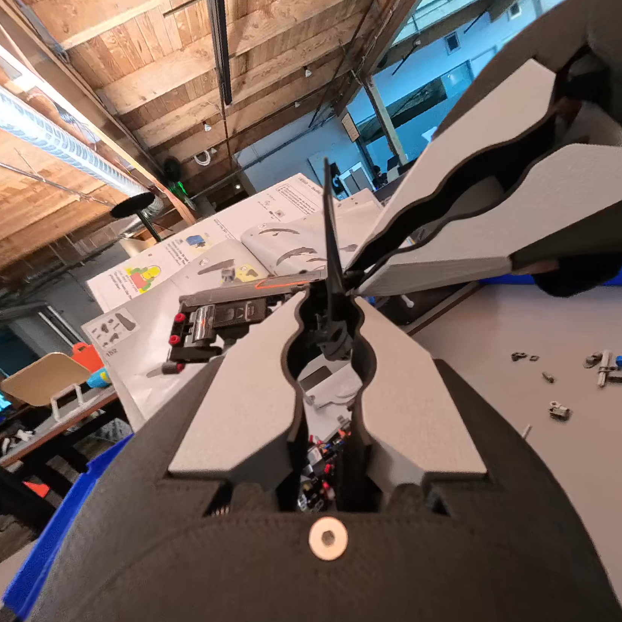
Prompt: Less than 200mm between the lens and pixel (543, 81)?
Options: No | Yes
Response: Yes

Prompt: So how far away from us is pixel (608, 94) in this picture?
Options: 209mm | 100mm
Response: 100mm

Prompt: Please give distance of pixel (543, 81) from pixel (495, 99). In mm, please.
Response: 15mm

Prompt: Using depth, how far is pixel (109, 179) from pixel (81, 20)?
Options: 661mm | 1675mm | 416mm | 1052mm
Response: 1675mm

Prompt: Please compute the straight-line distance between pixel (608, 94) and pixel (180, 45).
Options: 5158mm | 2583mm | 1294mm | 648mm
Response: 5158mm

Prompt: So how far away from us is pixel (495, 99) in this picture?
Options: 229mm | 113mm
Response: 113mm

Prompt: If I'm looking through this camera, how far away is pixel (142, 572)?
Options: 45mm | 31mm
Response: 45mm

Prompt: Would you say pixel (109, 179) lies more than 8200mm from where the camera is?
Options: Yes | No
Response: No

